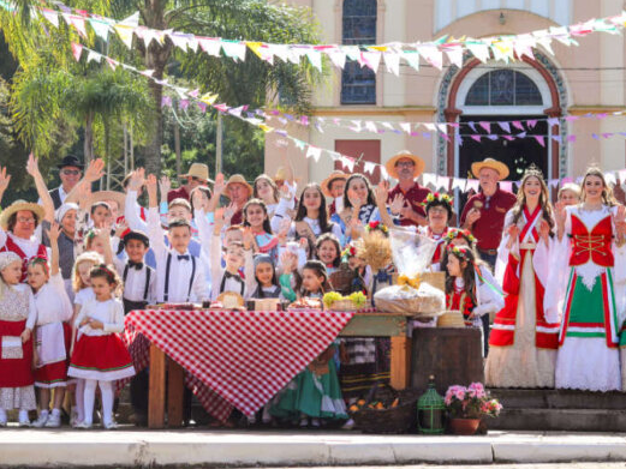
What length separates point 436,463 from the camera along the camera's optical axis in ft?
29.8

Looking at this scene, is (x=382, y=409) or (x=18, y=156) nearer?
(x=382, y=409)

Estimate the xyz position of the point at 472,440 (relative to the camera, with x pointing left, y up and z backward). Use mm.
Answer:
(-1121, -1450, -9372)

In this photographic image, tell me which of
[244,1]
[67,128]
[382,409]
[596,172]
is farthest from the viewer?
[67,128]

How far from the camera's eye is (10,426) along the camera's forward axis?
10.8 meters

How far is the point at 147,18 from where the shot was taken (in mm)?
25054

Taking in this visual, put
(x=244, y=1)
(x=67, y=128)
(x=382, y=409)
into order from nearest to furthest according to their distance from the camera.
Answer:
(x=382, y=409) < (x=244, y=1) < (x=67, y=128)

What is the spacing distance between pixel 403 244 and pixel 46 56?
1437cm

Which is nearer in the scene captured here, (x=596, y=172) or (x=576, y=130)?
(x=596, y=172)

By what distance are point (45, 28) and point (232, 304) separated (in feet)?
24.0

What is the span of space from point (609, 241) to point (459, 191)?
641 inches

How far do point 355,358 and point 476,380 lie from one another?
3.94 ft

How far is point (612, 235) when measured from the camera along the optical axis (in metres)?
12.0

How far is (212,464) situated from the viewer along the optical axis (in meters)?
8.72

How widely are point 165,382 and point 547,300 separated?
361 cm

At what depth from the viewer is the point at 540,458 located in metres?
9.16

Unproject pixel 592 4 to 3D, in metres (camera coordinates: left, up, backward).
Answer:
(-5.92, 4.88, -28.23)

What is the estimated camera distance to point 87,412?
1074cm

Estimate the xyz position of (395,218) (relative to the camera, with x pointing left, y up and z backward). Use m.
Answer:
(-0.84, 0.16, -13.54)

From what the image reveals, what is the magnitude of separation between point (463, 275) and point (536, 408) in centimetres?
131

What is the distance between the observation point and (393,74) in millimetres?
28823

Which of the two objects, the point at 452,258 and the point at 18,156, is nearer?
the point at 452,258

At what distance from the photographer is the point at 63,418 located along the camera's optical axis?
37.2 feet
